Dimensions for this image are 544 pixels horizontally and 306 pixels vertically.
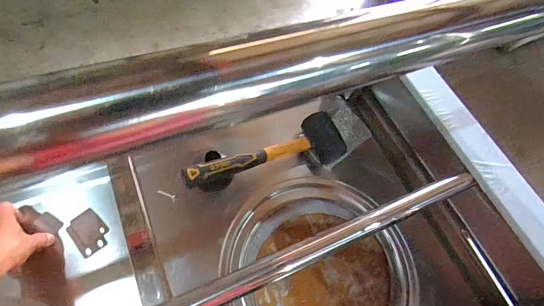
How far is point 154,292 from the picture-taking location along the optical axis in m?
0.50

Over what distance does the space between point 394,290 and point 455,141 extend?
293 millimetres

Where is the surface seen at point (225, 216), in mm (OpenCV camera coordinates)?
(-88, 122, 624)

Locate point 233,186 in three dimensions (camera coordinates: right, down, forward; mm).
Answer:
(-75, 65, 637)

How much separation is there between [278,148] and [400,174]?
1.019ft

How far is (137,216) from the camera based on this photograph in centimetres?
53.0

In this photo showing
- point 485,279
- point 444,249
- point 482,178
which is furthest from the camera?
point 444,249

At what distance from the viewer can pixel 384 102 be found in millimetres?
808

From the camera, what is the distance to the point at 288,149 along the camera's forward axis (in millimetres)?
607

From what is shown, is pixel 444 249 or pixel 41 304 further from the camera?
pixel 444 249

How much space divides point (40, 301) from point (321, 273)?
0.46 meters

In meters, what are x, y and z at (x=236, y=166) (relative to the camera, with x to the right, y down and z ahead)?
(-0.060, 0.024, 0.552)

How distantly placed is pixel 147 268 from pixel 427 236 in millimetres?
576

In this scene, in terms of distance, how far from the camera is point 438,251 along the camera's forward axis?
69.6 cm

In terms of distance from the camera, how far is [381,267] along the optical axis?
0.62m

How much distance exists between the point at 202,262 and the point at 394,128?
0.49m

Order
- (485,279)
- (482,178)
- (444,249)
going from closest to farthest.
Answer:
(482,178) → (485,279) → (444,249)

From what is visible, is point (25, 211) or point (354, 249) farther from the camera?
point (354, 249)

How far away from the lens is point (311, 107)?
2.488 ft

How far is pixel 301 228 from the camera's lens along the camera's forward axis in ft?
2.08

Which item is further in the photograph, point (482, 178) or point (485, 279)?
point (485, 279)

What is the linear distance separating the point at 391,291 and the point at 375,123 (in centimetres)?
36.5

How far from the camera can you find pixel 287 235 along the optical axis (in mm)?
624
